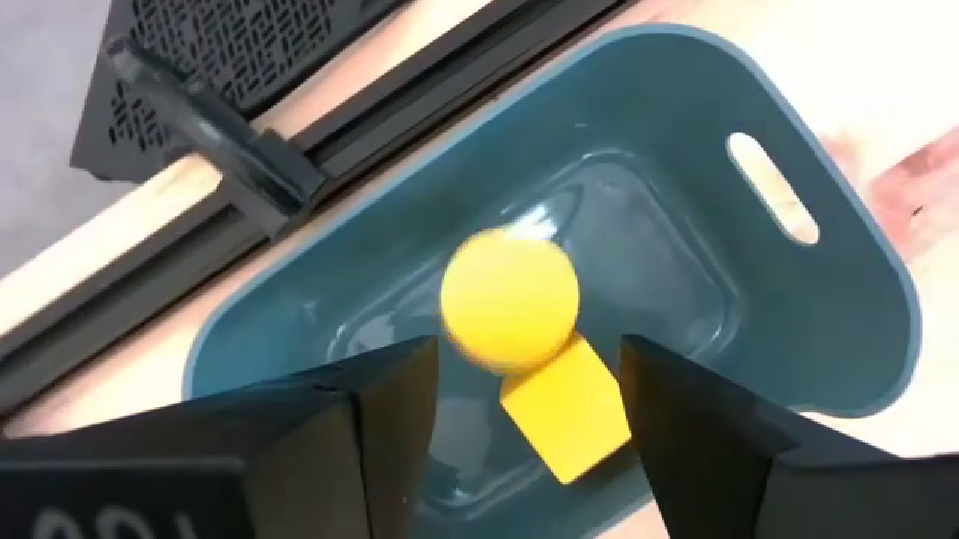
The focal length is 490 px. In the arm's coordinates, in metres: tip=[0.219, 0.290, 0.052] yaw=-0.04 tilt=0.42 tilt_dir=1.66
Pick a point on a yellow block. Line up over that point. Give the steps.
Yellow block: pixel (561, 402)
Spot straight below the gripper: (529, 359)
Error right in the image ≈ 0.010 m
Error up in the image ≈ -0.015 m
Image right, in the arm's axes = (cos(yaw), sin(yaw)) = (cos(-0.04), sin(-0.04)) = (0.999, -0.040)
Image up, in the arm's axes = (-sin(yaw), cos(yaw)) = (0.040, 0.999)
Move = error right · image right + error up · image up = 0.010 · (0.999, -0.040) + (-0.015) · (0.040, 0.999) = (0.009, -0.015) m
New position = tip + move = (0.219, 0.290) + (0.009, -0.015) = (0.228, 0.275) m
Length of the move = √(0.009² + (-0.015)²) = 0.017 m
Lined up before the move (within 0.02 m)? 0.017 < 0.02, so yes
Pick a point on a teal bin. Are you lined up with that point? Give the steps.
Teal bin: pixel (591, 165)
Spot straight below the gripper: (529, 359)
Error right in the image ≈ 0.023 m
Error up in the image ≈ 0.060 m
Image right, in the arm's axes = (cos(yaw), sin(yaw)) = (cos(-0.04), sin(-0.04)) = (0.999, -0.040)
Image up, in the arm's axes = (-sin(yaw), cos(yaw)) = (0.040, 0.999)
Move = error right · image right + error up · image up = 0.023 · (0.999, -0.040) + 0.060 · (0.040, 0.999) = (0.025, 0.059) m
New position = tip + move = (0.219, 0.290) + (0.025, 0.059) = (0.244, 0.349) m
Length of the move = √(0.025² + 0.059²) = 0.064 m
Lined up (within 0.02 m)? 0.064 ≥ 0.02, so no
